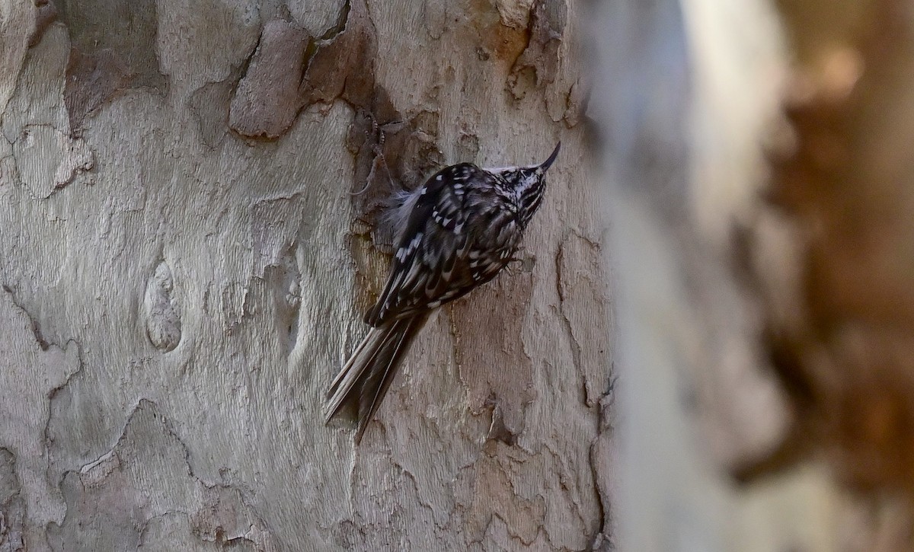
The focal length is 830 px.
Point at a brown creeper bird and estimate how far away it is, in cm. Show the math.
Position in the image: (436, 266)
Opposite edges: (326, 419), (559, 142)
Size in pixels = sqrt((559 - 326)^2 + (419 - 142)^2) = 362 px
Real size: about 12.5 cm
Distance from the camera = focal length * real size / size in pixels = 830 * 12.5 / 362 = 28.7 cm
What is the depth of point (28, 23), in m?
0.26
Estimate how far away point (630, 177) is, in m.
0.13
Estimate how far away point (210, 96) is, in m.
0.26
